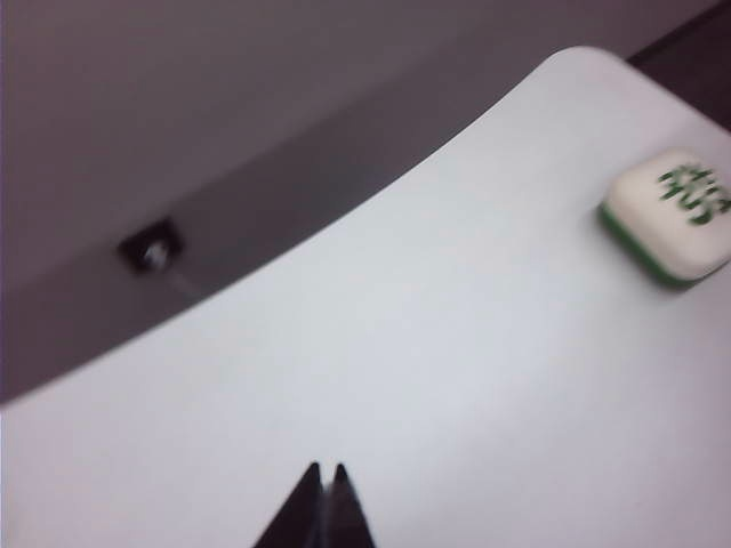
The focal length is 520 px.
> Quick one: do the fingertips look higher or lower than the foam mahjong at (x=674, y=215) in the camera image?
Lower.
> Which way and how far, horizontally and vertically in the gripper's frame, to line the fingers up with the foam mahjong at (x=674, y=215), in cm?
Right 24.2 centimeters / down 7.9 centimeters.
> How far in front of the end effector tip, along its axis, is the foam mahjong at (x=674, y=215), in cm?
Roughly 32.1 centimeters.
